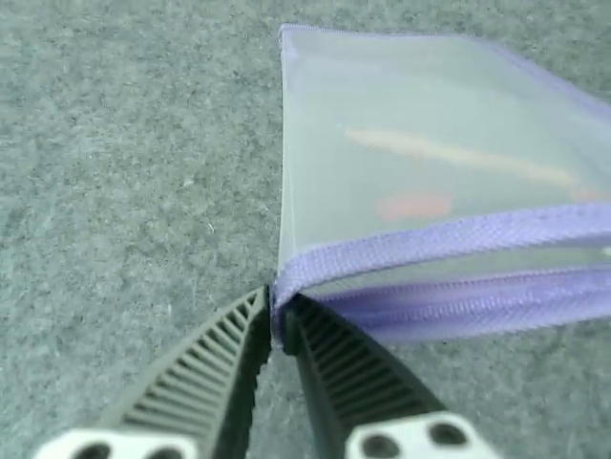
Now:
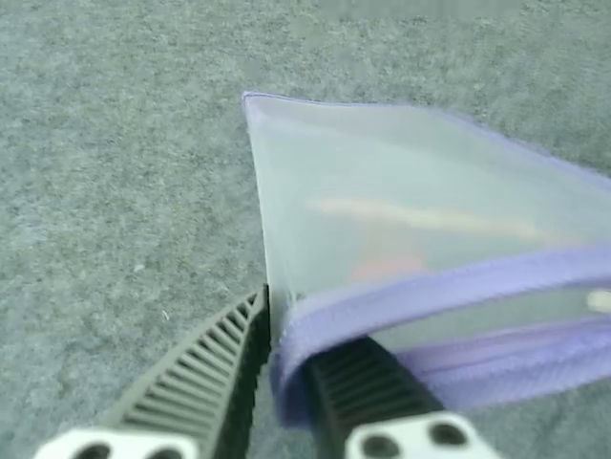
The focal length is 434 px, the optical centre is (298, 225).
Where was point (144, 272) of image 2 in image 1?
[192, 187]
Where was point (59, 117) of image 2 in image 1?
[109, 28]
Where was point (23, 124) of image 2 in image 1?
[74, 34]
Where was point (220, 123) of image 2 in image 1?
[265, 44]
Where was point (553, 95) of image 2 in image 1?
[607, 34]
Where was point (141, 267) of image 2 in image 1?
[190, 182]
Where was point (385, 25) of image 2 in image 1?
out of view
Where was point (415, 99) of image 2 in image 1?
[464, 29]
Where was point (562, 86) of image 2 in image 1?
out of view
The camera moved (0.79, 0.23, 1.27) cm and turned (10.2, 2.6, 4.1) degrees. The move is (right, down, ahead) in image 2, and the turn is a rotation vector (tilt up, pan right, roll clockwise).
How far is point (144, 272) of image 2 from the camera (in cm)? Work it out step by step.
Match in image 1: (192, 187)
Lens distortion: small
With the camera's turn undone = (192, 187) rotated by (-10.2, -2.6, -4.1) degrees = (171, 273)
Shift in x = 171 - 144 = 27 px
Pixels from centre = 171 - 298 = -127 px
Depth = (focal length × move right - pixels from centre × move ahead) / shift = (434 × 0.79 - (-127) × 1.27) / 27 = (342.86 - (-161.29)) / 27 = 504.15 / 27 = 18.7 cm
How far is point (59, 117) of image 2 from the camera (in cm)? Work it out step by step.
Match in image 1: (109, 28)
Lens distortion: small
With the camera's turn undone = (109, 28) rotated by (-10.2, -2.6, -4.1) degrees = (87, 126)
Shift in x = 87 - 59 = 28 px
Pixels from centre = 87 - 298 = -211 px
Depth = (focal length × move right - pixels from centre × move ahead) / shift = (434 × 0.79 - (-211) × 1.27) / 28 = (342.86 - (-267.97)) / 28 = 610.83 / 28 = 21.8 cm
